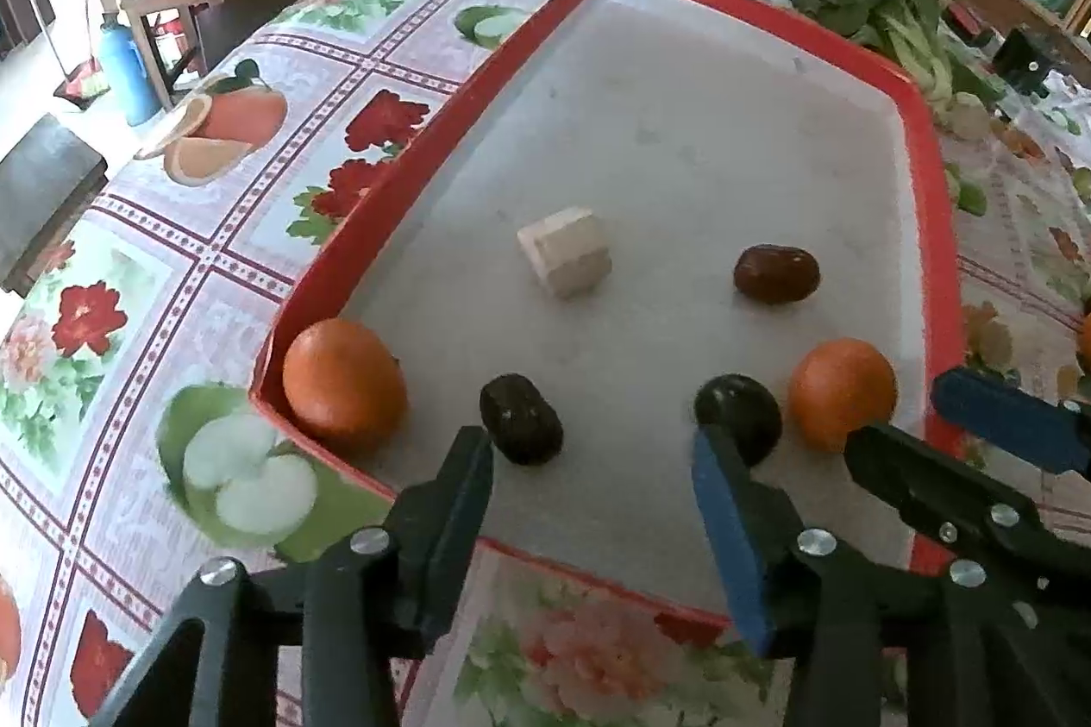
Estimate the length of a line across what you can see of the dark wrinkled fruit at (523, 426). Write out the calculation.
Physical size ≈ 2.7 cm
Endpoints: (488, 382), (551, 460)
Size in the image = √((551 − 488)² + (460 − 382)²) = 100 px
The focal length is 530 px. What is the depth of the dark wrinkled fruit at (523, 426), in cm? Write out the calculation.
Depth = focal length × physical size ÷ size in the image = 530 × 2.7 ÷ 100 = 14.3 cm
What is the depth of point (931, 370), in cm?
16.7
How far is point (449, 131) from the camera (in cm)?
18.5
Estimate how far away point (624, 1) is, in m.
0.282
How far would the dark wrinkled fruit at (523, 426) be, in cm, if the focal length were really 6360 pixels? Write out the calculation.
Depth = focal length × physical size ÷ size in the image = 6360 × 2.7 ÷ 100 = 171.7 cm
